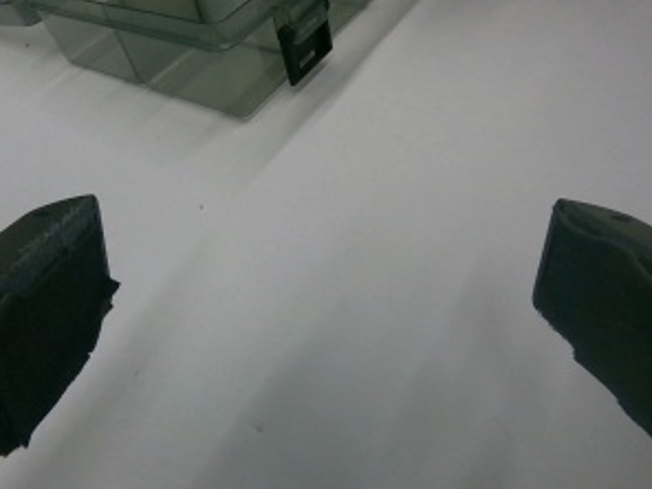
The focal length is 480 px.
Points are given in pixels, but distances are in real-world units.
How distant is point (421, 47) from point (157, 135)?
0.120 meters

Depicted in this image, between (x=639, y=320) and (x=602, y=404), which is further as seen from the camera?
(x=602, y=404)

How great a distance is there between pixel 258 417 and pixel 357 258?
54 mm

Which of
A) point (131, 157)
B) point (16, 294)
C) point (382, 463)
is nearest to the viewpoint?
point (16, 294)

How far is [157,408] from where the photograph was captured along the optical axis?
122 millimetres

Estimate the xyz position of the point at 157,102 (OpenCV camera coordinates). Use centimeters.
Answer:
(-7.6, -6.4, 20.9)

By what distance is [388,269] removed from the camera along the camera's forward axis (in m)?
0.142

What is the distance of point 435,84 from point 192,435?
15.4 cm

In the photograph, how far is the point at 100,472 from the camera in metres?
0.113

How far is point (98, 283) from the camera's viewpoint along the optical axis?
0.088 m

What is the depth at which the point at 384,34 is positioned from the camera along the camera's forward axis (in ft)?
0.717

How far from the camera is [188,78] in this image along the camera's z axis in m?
0.190

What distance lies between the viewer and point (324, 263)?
146 millimetres

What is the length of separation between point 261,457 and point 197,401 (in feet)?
0.074

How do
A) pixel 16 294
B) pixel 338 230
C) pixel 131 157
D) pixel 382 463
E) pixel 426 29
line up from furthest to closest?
1. pixel 426 29
2. pixel 131 157
3. pixel 338 230
4. pixel 382 463
5. pixel 16 294

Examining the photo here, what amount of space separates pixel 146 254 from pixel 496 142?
126 millimetres

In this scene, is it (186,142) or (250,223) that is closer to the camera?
(250,223)

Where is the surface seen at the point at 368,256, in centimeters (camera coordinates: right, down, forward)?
(1.3, 0.4, 14.6)

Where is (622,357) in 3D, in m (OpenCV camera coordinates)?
(0.042, 0.016, 0.072)

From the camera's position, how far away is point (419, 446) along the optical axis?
112 millimetres

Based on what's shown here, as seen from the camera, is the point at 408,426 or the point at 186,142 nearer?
the point at 408,426

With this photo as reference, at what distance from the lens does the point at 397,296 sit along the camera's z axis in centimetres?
13.6
